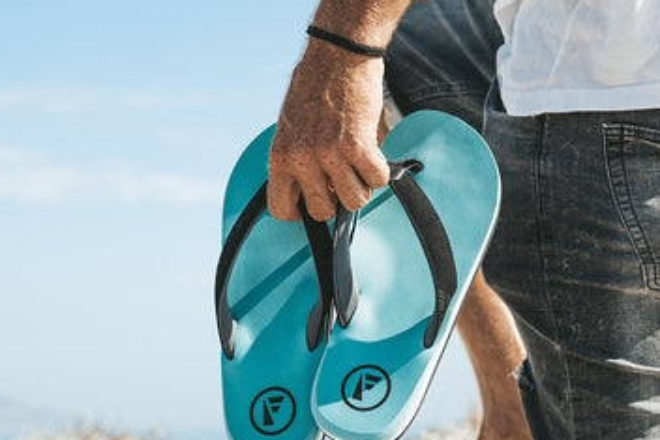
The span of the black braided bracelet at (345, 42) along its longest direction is 0.07 m.
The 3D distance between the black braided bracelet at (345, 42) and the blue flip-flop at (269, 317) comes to 0.31 m.
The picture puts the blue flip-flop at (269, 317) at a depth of 1.42 m.
